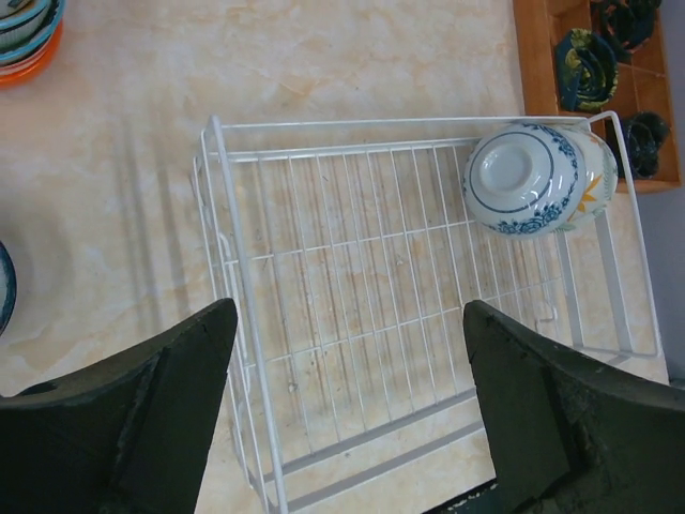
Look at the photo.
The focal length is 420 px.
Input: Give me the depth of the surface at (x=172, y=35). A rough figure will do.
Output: 38 cm
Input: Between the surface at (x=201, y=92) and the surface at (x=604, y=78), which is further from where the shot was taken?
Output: the surface at (x=604, y=78)
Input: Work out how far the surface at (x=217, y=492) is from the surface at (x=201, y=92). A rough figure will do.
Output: 35 cm
